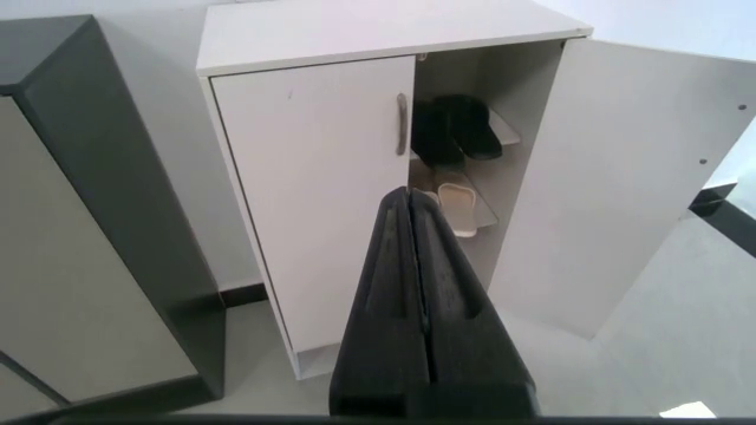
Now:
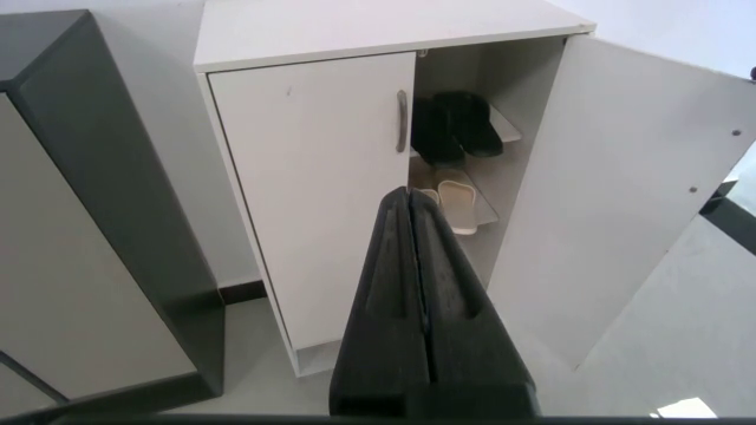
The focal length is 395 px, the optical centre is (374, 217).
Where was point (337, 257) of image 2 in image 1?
[338, 260]
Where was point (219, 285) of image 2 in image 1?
[220, 288]
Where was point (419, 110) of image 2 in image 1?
[419, 113]
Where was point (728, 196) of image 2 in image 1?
[727, 198]
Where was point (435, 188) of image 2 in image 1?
[435, 190]
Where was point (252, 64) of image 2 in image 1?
[254, 68]
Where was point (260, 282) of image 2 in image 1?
[261, 285]
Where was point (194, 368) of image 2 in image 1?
[195, 371]
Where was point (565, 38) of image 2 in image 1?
[563, 41]
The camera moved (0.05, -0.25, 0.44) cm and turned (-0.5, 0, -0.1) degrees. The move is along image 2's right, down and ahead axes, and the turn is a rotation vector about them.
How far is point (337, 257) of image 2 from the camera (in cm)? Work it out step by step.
Match in image 1: (338, 260)
Lens distortion: small
Without the rotation = (338, 260) rotated by (0.5, 0, 0.1) degrees = (338, 256)
Disparity in x = 338 - 337 = 1 px, too small to triangulate
Depth ≈ 72.5 cm
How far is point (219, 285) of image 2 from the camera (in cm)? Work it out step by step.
Match in image 1: (220, 288)
Lens distortion: small
Without the rotation = (220, 288) rotated by (0.5, 0, 0.1) degrees = (220, 284)
Disparity in x = 220 - 219 = 1 px, too small to triangulate
Depth ≈ 112.4 cm
